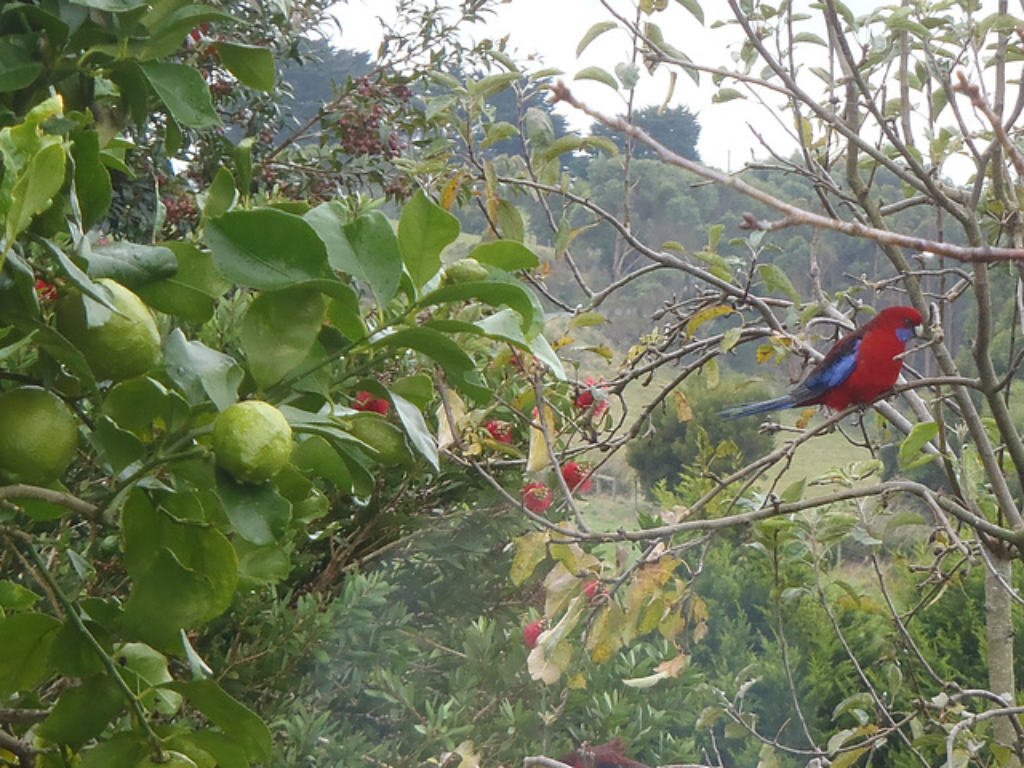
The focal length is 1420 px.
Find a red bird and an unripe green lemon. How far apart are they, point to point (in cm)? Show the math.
Red bird: at (850, 367), depth ≈ 181.9 cm
Unripe green lemon: at (114, 335), depth ≈ 92.7 cm
Difference in the image plane ≈ 69.2 cm
Depth difference = 181.9 - 92.7 = 89.2 cm
Distance = √(difference in the image plane² + depth difference²) = √(69.2² + 89.2²) = 112.9 cm
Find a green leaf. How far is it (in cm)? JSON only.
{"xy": [173, 573], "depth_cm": 94.3}
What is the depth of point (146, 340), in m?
0.935
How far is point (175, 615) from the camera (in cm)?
94.8
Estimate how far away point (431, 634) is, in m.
1.929
